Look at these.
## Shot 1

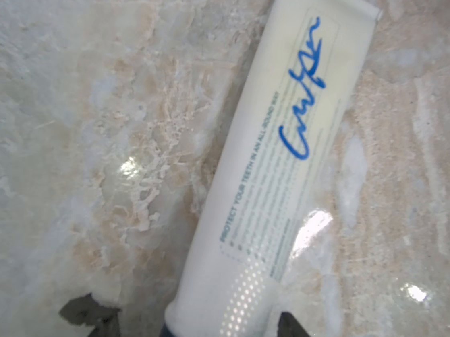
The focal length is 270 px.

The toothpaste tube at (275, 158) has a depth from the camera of 0.100 m.
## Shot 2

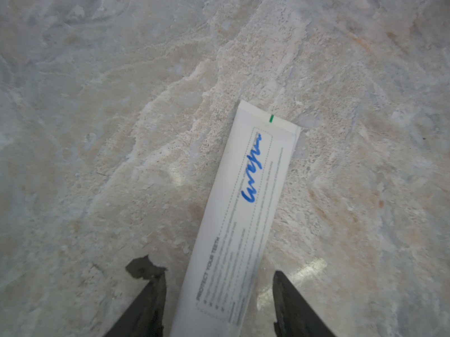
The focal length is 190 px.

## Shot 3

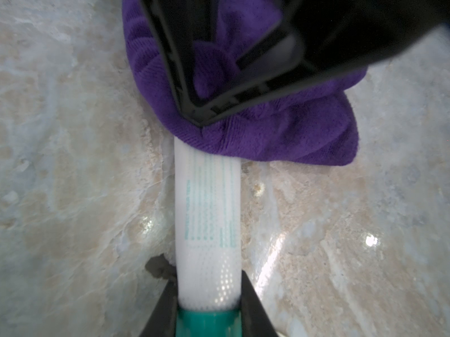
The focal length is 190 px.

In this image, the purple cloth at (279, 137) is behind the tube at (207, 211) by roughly 0.020 m.
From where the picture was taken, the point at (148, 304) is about 0.090 m away.
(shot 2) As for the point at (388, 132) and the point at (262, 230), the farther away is the point at (388, 132).
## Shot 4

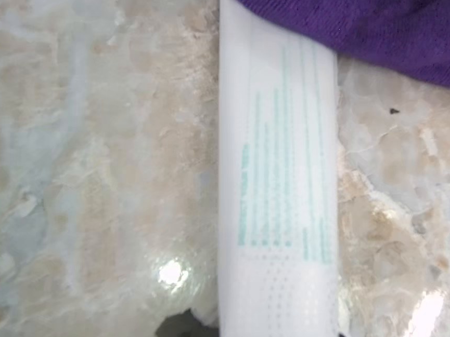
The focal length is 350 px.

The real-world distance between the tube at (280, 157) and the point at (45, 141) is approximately 0.074 m.
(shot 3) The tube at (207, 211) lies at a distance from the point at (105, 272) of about 0.059 m.
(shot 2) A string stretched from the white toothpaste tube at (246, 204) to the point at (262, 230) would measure 0.018 m.
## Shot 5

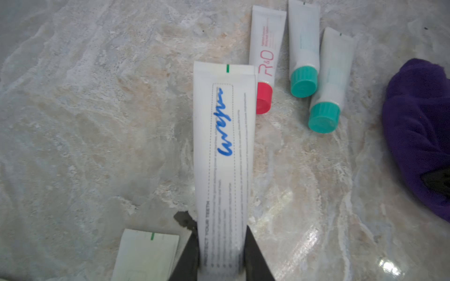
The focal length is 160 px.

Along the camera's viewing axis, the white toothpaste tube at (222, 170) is 0.083 m out.
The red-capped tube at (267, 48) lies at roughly 0.190 m from the camera.
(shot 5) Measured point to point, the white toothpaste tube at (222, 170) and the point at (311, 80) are 0.151 m apart.
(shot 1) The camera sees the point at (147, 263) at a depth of 0.100 m.
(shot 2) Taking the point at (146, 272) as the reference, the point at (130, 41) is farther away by 0.039 m.
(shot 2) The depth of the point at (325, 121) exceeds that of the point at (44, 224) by 0.049 m.
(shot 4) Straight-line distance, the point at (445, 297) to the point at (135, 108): 0.118 m.
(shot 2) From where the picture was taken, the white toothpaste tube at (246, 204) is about 0.119 m away.
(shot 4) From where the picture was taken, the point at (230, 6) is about 0.122 m away.
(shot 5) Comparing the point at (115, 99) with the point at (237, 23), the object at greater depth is the point at (237, 23).
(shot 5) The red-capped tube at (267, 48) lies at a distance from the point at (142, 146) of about 0.177 m.
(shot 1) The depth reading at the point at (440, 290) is 0.130 m.
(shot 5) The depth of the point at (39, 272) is 0.130 m.
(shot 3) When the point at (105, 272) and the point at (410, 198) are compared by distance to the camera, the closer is the point at (105, 272).
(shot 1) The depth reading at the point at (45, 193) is 0.093 m.
